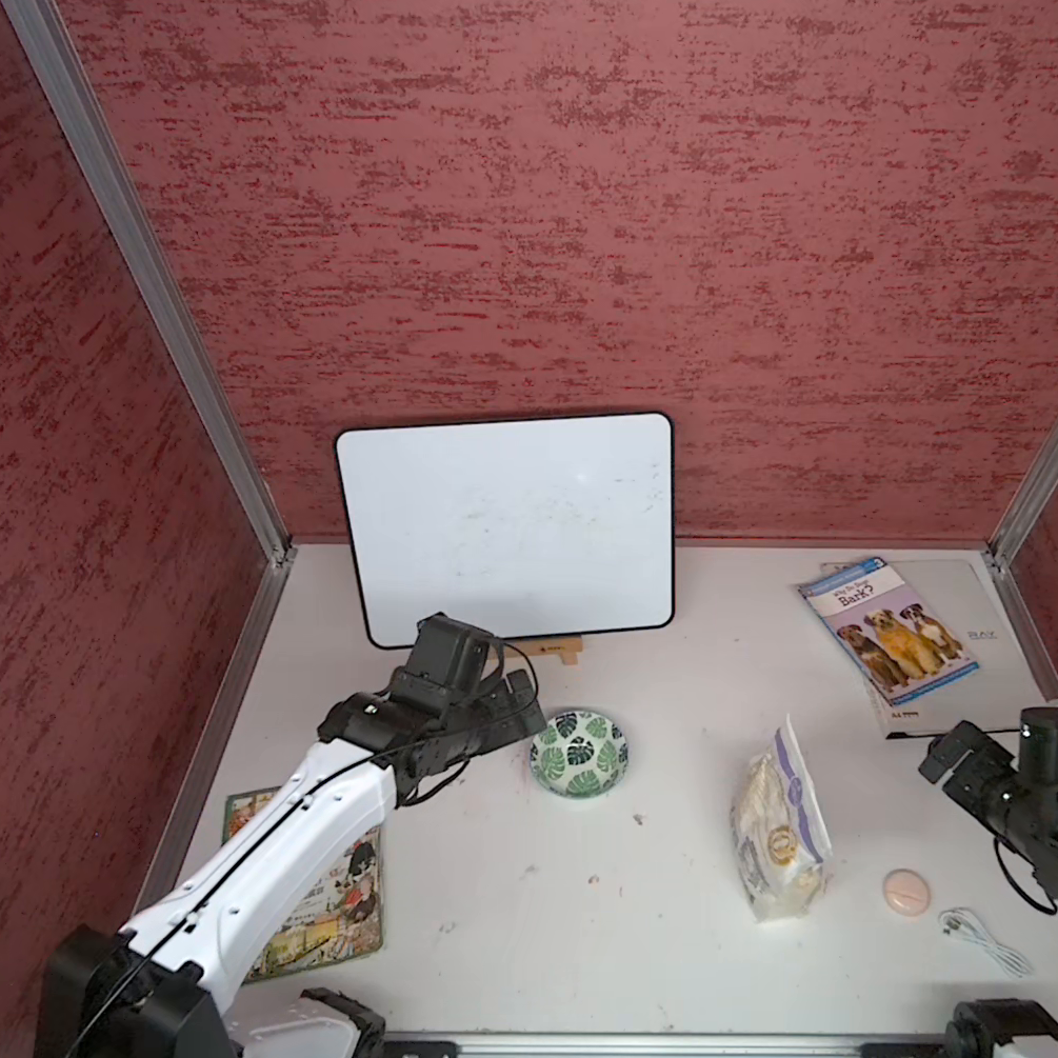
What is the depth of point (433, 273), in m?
0.924
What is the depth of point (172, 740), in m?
0.991
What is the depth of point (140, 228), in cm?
86.7
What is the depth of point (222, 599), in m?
1.121
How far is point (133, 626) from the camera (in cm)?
89.5
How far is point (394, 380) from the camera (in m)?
1.045
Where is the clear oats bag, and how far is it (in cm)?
(783, 844), 76.7 cm
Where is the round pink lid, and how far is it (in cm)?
(906, 891), 87.1 cm
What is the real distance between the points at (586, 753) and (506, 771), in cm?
10.4
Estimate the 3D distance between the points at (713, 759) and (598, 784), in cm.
16.4
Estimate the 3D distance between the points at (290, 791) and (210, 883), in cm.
7.6
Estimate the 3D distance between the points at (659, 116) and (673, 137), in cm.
2.4
